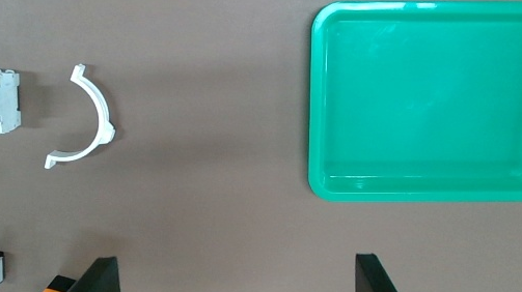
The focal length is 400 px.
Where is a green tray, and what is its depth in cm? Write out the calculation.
Position in the image: (440, 98)
Endpoints: (443, 2), (443, 200)
Apparent size = 200 - 2 = 198 px
Actual size: about 26.2 cm
Distance = focal length * actual size / apparent size = 400 * 26.2 / 198 = 52.9 cm
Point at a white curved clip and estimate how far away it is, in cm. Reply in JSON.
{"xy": [106, 129], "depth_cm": 53.5}
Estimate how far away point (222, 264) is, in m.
0.600
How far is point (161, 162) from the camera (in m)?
0.563
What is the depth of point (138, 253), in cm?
59.6
